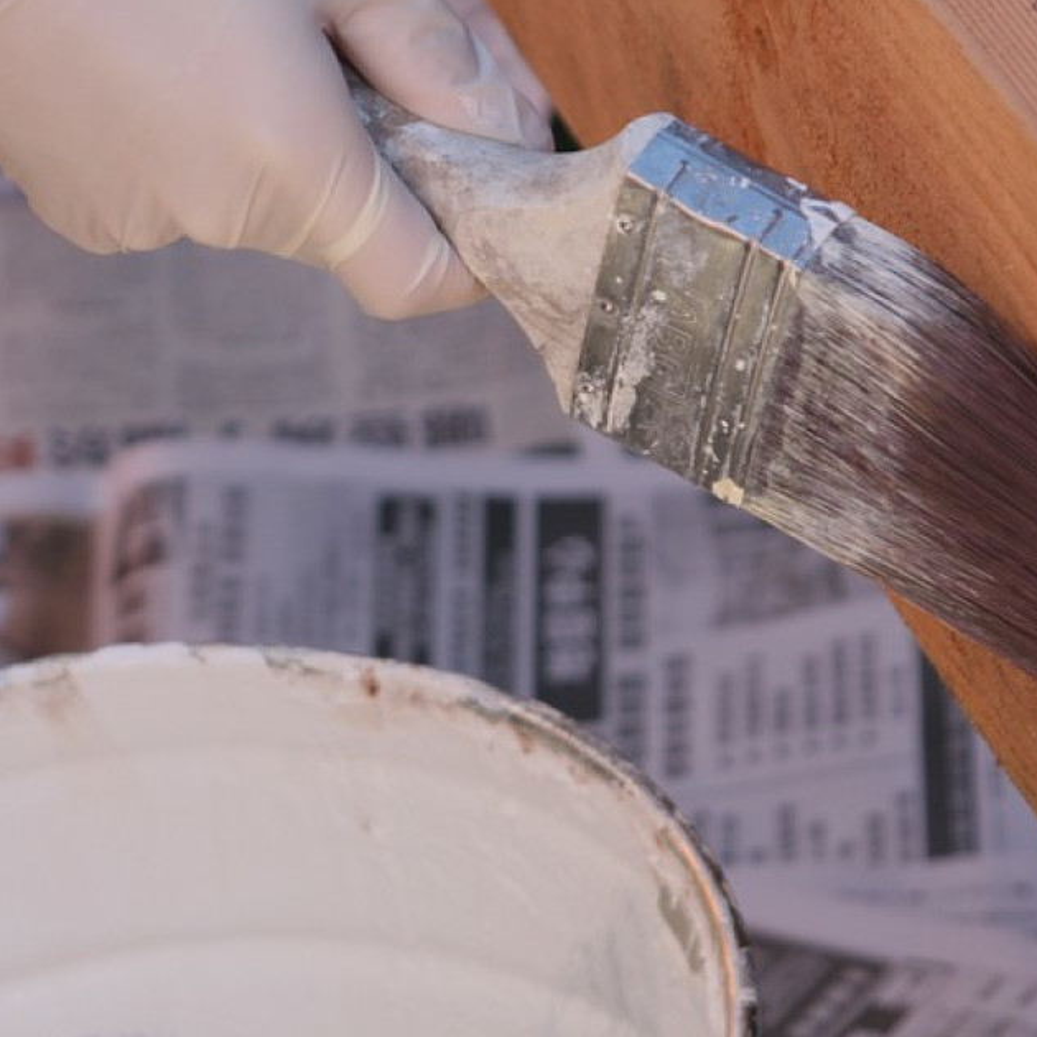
What's the camera's distance to the paintbrush bristles (millimeters)?
918

How long would a straight line from the metal ferrule at pixel (695, 305) to the paintbrush bristles at pixel (942, 461) be (millimeters)?
77

So how far away from us is the metal ferrule in this picture (millimeters)?
946

